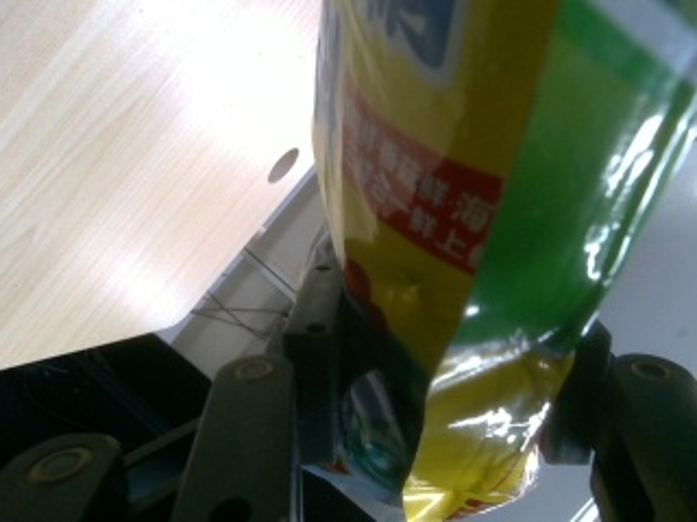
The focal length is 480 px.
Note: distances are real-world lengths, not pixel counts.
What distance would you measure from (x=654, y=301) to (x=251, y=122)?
235.7cm

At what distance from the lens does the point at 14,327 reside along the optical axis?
326 mm

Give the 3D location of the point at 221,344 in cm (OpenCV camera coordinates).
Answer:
(-44.2, 29.4, 168.9)

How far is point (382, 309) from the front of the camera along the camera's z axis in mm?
72

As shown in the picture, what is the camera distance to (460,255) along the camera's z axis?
60mm

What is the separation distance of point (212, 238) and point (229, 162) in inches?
4.46

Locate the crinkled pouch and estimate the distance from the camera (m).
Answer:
(465, 218), 0.057 m

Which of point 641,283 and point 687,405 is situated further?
point 641,283

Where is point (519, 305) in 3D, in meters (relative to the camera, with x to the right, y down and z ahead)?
(0.023, 0.006, 0.063)

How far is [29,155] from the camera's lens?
0.782 ft

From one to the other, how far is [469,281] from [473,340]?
10mm

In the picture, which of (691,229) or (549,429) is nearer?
(549,429)

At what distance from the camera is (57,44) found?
211mm

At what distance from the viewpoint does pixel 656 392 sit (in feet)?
0.212

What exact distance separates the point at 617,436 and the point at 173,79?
298 mm

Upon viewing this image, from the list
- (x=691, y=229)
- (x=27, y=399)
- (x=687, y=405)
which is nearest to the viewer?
(x=687, y=405)

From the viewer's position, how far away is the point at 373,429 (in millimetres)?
80

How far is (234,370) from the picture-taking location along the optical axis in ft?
0.241
